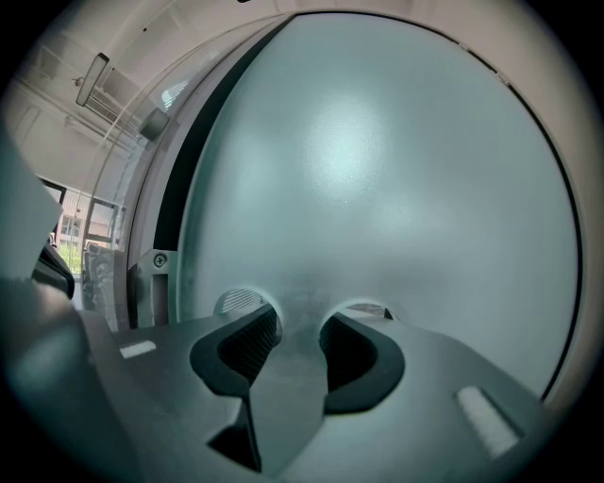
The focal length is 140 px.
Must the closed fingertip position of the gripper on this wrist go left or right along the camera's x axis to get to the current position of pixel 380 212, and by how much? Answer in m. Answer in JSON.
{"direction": "right", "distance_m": 0.071}

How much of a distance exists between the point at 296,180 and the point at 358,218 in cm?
5.8

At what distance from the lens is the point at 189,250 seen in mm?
123

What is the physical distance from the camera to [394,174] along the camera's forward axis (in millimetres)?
105

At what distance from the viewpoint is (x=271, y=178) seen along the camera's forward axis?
11.5 centimetres

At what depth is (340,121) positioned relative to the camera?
0.112m

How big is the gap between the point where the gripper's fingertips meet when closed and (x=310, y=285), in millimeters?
22

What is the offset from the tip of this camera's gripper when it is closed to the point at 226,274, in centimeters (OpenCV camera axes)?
(-6.0, -2.0, 1.0)

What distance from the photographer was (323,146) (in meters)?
0.112

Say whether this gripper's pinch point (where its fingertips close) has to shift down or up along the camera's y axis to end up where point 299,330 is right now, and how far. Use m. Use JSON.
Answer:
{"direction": "down", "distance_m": 0.025}

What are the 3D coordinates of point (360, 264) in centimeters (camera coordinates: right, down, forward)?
(4.6, 2.1, 10.5)

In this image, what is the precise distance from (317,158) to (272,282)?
110 mm

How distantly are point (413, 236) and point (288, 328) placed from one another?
0.429 feet

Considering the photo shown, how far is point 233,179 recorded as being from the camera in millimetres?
120

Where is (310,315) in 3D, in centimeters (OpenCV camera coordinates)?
(0.7, 6.3, 10.7)

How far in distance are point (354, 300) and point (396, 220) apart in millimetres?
74

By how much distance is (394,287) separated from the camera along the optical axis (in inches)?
4.01

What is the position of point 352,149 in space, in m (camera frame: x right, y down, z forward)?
(0.045, -0.078, 0.109)

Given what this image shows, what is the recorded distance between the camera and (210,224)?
4.75 inches

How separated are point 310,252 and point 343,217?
0.124ft

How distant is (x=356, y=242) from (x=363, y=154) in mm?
78

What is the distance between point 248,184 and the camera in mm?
117
